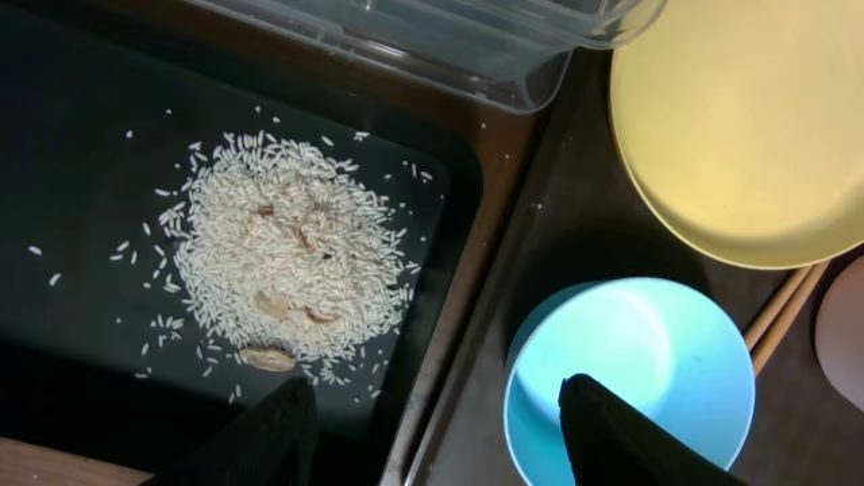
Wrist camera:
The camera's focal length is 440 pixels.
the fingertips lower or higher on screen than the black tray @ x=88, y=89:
lower
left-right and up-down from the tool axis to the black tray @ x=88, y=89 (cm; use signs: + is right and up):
[-16.6, +4.7]
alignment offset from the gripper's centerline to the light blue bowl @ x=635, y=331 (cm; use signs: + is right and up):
[+11.1, -7.8]
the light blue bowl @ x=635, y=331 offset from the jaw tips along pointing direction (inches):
4.9
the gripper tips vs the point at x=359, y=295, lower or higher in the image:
lower
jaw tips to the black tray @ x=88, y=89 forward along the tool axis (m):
0.148
